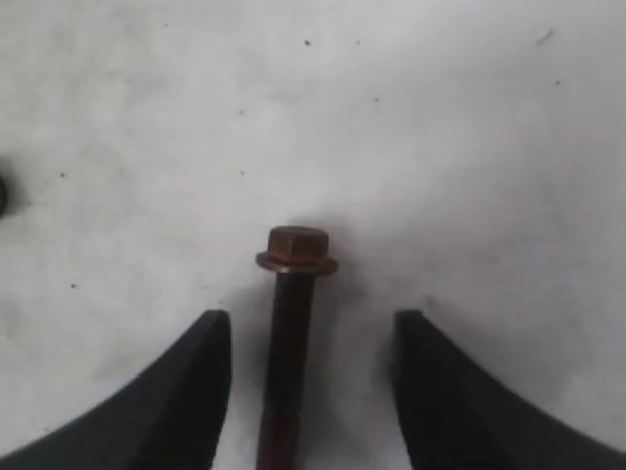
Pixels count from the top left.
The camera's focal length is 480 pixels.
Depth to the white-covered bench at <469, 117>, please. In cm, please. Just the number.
12.5
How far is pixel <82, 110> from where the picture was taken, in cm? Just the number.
14.0
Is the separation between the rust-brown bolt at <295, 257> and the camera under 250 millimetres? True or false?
true
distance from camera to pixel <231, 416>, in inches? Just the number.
5.2
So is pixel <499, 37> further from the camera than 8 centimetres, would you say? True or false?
true
